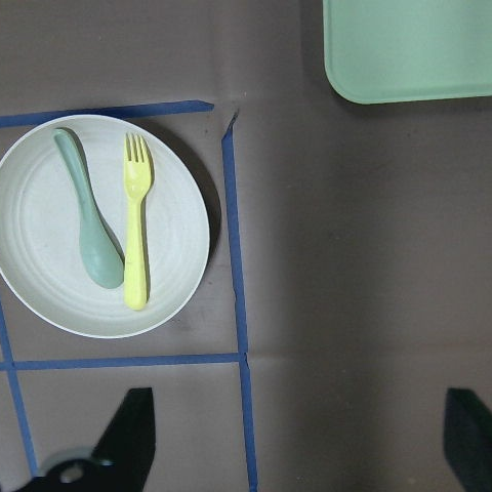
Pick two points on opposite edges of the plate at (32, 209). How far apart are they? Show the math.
Actual size ≈ 20.6 cm
Edge pixels: (97, 116), (97, 337)
Size in pixels = 337 - 116 = 221 px
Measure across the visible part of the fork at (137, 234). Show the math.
Actual size ≈ 15.8 cm
Edge pixels: (137, 136), (137, 310)
Size in pixels = 310 - 136 = 174 px
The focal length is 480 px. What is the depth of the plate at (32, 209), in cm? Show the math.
Distance from the camera = focal length × actual size / size in pixels = 480 × 20.6 / 221 = 44.7 cm
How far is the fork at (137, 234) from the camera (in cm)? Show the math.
Distance from the camera = focal length × actual size / size in pixels = 480 × 15.8 / 174 = 43.6 cm
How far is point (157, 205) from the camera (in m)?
0.431
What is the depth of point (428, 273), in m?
0.433
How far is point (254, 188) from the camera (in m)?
0.424
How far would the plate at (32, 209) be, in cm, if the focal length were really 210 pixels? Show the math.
Distance from the camera = focal length × actual size / size in pixels = 210 × 20.6 / 221 = 19.6 cm
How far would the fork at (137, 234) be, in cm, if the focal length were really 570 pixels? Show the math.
Distance from the camera = focal length × actual size / size in pixels = 570 × 15.8 / 174 = 51.8 cm
